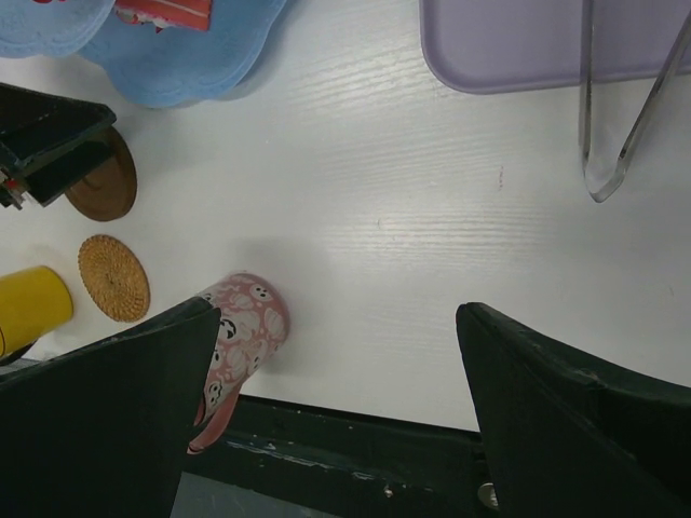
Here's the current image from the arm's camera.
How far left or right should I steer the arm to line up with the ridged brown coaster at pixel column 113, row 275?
0.255 meters left

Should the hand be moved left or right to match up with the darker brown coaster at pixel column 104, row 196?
left

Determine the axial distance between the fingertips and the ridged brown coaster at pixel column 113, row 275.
0.205 meters

